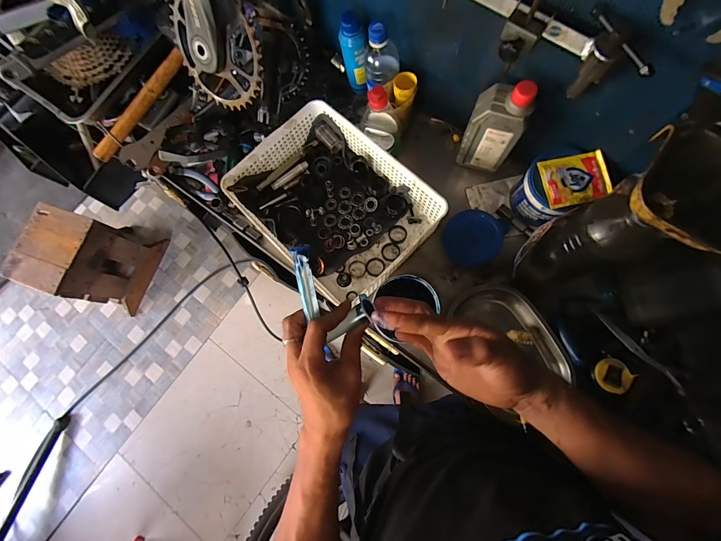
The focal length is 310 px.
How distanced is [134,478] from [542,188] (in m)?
1.800

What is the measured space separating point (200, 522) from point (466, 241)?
1.527 m

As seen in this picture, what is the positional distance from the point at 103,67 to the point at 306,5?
40.9 cm

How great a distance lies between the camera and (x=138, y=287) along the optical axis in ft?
4.811

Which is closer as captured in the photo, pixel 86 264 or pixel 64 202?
pixel 86 264

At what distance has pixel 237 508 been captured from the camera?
4.204ft

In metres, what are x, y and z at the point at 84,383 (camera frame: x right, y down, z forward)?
(-1.266, 0.521, 1.443)

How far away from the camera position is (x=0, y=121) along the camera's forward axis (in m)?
1.084

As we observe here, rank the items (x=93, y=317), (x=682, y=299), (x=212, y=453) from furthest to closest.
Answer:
(x=93, y=317)
(x=212, y=453)
(x=682, y=299)

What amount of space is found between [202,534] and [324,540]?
135.3cm

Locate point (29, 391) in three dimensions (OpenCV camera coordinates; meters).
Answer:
(-1.514, 0.553, 1.438)

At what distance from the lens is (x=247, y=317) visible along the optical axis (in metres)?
1.477

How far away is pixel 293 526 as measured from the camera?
0.326 metres

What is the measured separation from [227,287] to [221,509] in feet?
3.014

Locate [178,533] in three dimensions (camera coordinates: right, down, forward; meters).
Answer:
(-0.731, 1.055, 1.262)

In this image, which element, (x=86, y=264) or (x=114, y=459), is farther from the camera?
(x=114, y=459)

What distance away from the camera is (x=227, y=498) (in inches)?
50.82

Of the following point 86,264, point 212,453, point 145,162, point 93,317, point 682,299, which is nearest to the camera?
point 682,299

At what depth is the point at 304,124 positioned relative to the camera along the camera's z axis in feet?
1.963

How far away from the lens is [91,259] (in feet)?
3.981

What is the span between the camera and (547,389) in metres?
0.301

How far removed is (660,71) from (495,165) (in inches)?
9.34

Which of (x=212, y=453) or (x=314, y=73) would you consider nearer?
(x=314, y=73)
